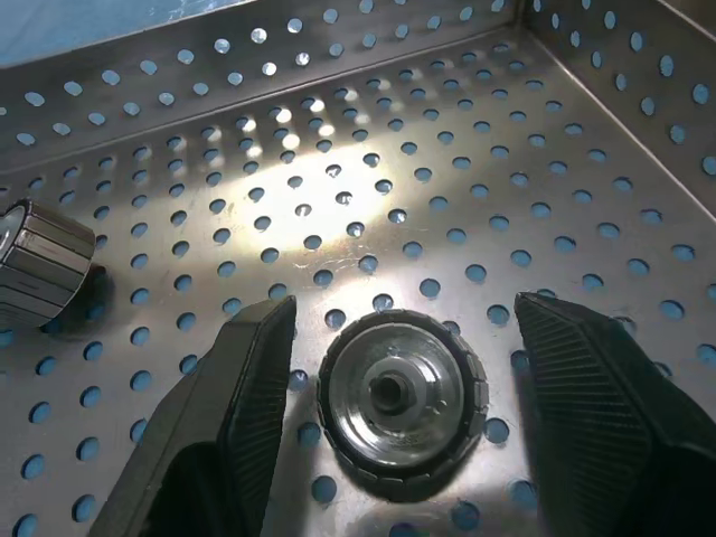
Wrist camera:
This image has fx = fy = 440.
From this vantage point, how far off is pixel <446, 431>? Around 10 cm.
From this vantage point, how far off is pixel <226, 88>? Around 19 cm.
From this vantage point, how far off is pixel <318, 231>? Around 15 cm.
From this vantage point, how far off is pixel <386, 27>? Around 19 cm.
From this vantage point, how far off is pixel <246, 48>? Around 18 cm.
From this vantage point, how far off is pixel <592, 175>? Around 15 cm.
